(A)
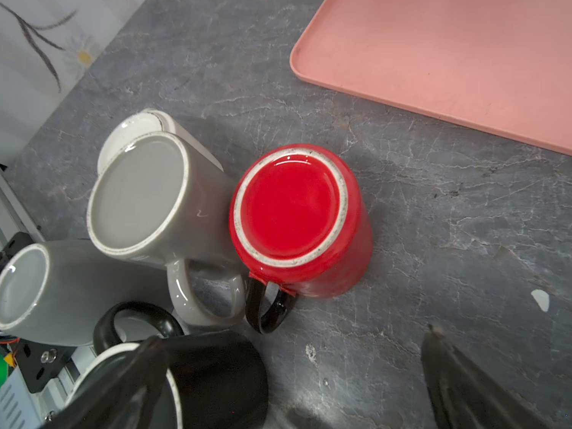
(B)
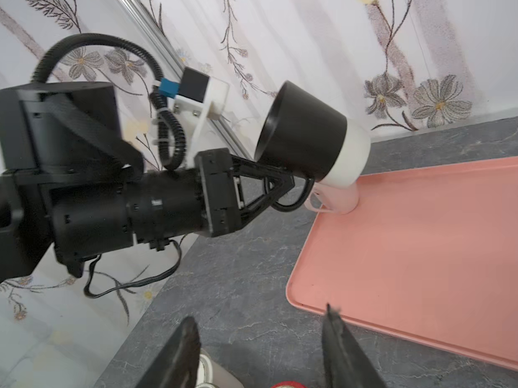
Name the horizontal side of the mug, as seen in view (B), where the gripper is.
Left
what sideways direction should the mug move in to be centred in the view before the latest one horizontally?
Right
